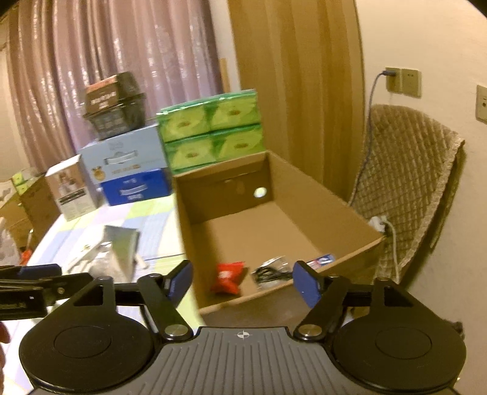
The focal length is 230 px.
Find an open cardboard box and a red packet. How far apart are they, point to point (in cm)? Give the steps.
Open cardboard box: at (307, 194), depth ≈ 36.9 cm
Red packet: at (228, 278), depth ≈ 33.9 cm
Offset in the image plane ≈ 18.4 cm
Depth offset = 36.9 − 33.9 = 3.0 cm
Distance = √(offset in the image plane² + depth offset²) = √(18.4² + 3.0²) = 18.6 cm
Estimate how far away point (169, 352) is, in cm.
4.7
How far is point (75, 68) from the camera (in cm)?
105.7
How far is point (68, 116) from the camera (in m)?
1.227
